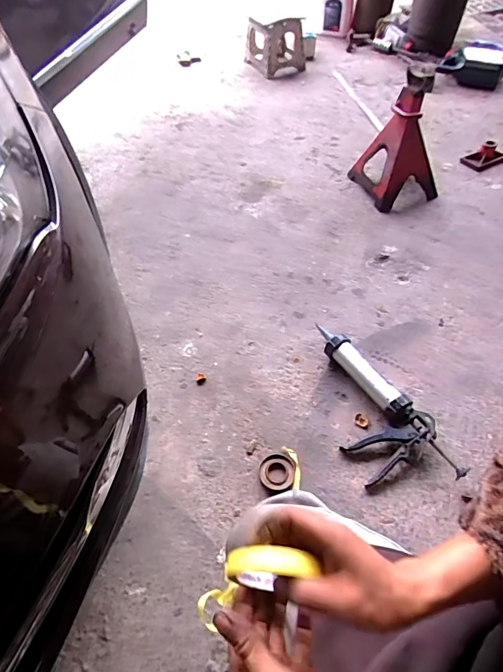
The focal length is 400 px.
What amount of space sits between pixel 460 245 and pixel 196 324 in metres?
0.853

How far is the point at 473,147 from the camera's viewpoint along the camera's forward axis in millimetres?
1647

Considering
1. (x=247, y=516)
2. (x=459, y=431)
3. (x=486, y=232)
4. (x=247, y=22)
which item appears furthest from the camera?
(x=247, y=22)

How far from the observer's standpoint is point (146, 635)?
71.0 cm

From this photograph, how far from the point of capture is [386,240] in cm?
128.8

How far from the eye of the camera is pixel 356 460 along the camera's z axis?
87.7 centimetres

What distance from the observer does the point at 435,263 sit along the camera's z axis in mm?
1227

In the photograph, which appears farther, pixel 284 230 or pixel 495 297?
pixel 284 230

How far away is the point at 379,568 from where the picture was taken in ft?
1.070

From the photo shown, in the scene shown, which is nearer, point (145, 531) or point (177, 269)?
point (145, 531)

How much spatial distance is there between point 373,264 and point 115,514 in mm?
980

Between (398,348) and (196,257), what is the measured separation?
2.267ft

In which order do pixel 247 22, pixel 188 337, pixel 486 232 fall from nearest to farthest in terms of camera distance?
1. pixel 188 337
2. pixel 486 232
3. pixel 247 22

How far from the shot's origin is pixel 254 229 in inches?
54.64

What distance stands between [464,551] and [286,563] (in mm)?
164

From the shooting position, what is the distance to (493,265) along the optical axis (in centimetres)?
119.1

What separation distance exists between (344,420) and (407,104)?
3.172 ft

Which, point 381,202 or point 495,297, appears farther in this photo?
point 381,202

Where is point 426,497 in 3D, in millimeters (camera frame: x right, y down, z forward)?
(356, 328, 820)

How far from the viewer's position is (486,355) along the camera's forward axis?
101.4cm

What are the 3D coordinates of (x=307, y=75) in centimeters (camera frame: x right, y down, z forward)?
(26.6, -123.5, 191.4)

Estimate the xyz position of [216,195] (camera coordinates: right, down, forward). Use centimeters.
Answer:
(-13.2, -52.3, 149.9)

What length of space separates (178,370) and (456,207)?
1.075m
